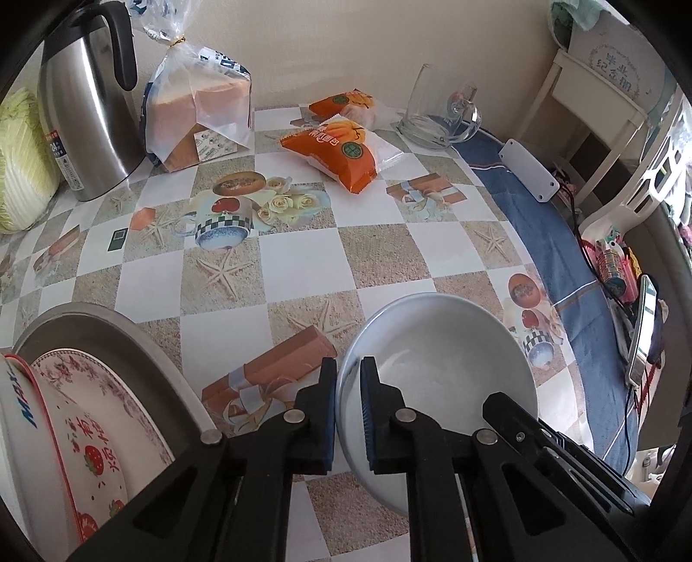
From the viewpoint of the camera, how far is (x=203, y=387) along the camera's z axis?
14.7 cm

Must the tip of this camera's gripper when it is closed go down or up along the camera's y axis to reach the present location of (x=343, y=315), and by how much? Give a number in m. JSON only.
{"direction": "up", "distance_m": 0.022}

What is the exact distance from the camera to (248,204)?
0.218m

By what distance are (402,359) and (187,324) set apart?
146 millimetres

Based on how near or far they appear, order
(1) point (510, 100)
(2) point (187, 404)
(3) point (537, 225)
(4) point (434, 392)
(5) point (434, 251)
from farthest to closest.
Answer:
(1) point (510, 100)
(3) point (537, 225)
(5) point (434, 251)
(4) point (434, 392)
(2) point (187, 404)

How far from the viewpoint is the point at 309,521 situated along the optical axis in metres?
0.120

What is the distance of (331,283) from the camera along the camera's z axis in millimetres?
196

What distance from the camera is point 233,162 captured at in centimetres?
24.4

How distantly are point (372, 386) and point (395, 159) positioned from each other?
24.0 cm

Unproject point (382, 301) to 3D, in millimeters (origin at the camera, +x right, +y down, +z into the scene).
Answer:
(28, 3, 196)

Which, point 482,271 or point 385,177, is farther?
point 385,177

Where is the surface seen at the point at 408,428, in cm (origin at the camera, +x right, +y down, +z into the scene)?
(1.9, 4.0, 7.2)

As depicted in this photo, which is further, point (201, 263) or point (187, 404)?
point (201, 263)

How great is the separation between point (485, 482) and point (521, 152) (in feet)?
1.540

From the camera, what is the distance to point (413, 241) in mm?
228

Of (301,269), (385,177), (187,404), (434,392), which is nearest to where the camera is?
(187,404)

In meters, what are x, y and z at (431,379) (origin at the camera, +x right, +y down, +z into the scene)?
(0.053, 0.050, 0.150)

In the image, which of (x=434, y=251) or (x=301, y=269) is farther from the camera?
(x=434, y=251)

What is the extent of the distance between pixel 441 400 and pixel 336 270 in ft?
0.395

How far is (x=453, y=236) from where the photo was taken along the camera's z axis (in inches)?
9.50

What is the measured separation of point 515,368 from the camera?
0.435ft

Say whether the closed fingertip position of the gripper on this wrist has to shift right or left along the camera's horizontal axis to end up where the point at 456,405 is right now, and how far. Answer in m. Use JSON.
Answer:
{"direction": "right", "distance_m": 0.071}

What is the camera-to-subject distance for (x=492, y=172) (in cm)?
32.0

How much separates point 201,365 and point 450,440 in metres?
0.153

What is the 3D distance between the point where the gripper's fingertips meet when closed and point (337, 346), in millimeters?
46

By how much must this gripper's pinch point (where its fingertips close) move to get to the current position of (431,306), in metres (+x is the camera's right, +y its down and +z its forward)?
(0.049, -0.029, 0.014)

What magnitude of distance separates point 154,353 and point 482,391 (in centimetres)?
18.4
